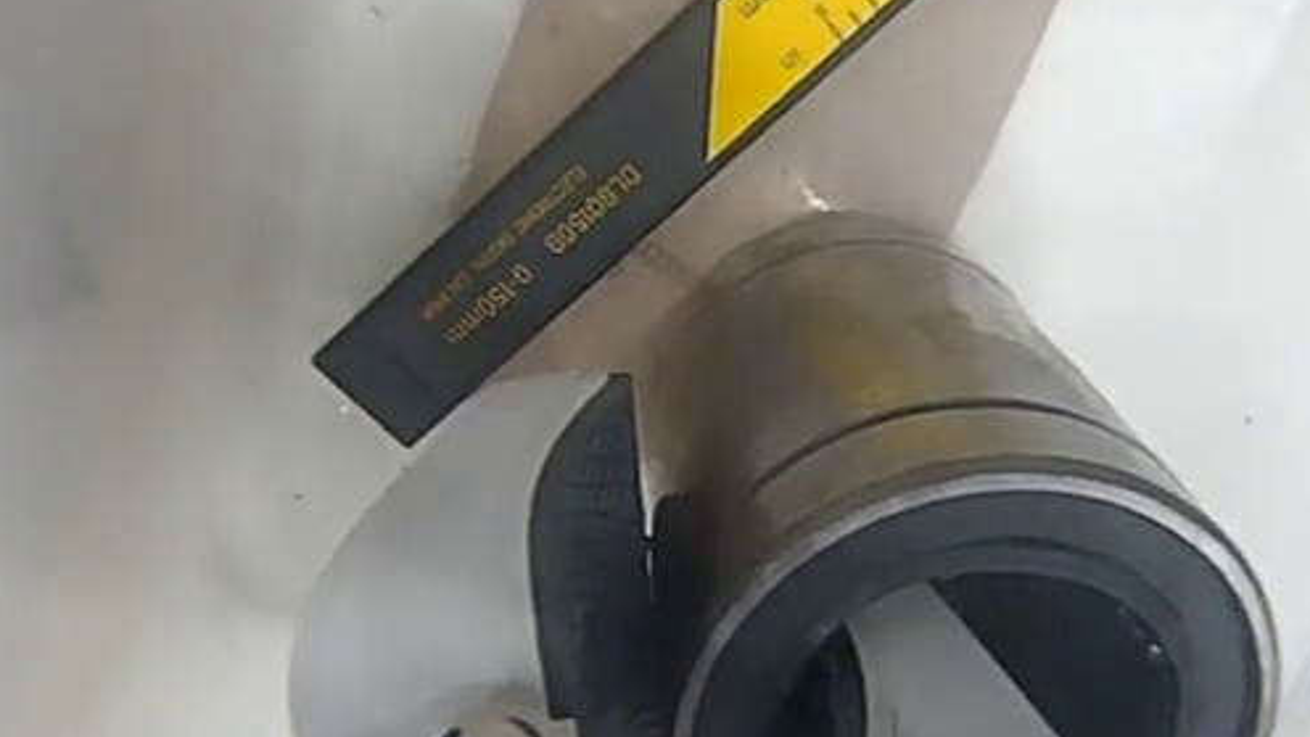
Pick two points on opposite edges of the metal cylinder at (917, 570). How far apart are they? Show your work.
True size ≈ 4.9 cm
Opposite edges: (677, 592), (1232, 543)
Size in the image = √((1232 - 677)² + (592 - 543)²) = 557 px
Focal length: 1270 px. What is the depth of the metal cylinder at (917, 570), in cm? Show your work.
Depth = focal length × true size / size in the image = 1270 × 4.9 / 557 = 11.2 cm
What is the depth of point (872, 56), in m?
0.148
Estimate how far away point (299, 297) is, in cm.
15.0
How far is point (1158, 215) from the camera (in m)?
0.160
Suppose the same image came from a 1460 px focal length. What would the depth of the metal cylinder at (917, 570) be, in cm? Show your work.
Depth = focal length × true size / size in the image = 1460 × 4.9 / 557 = 12.8 cm
